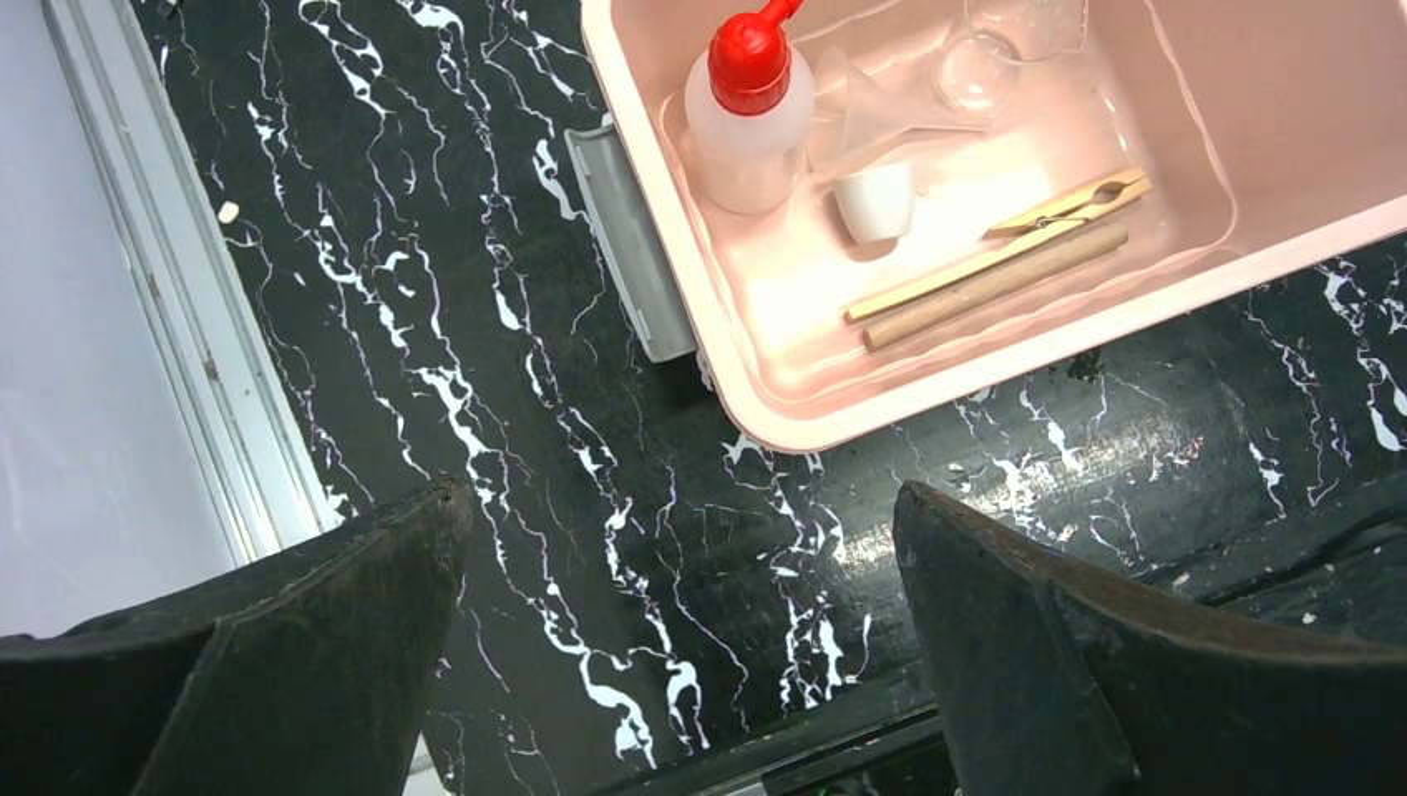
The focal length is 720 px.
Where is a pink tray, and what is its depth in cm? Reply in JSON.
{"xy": [1238, 95], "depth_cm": 33.5}
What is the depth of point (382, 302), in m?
0.435
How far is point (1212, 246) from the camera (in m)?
0.374
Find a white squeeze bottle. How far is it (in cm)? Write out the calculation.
Pixel: (749, 90)
Opposite edges: (688, 119), (814, 98)
Span in the image = sqrt((814 - 688)**2 + (119 - 98)**2) = 128 px
Physical span ~ 5.6 cm
Distance = focal length * physical span / span in the image = 720 * 5.6 / 128 = 31.5 cm
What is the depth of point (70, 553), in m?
0.381
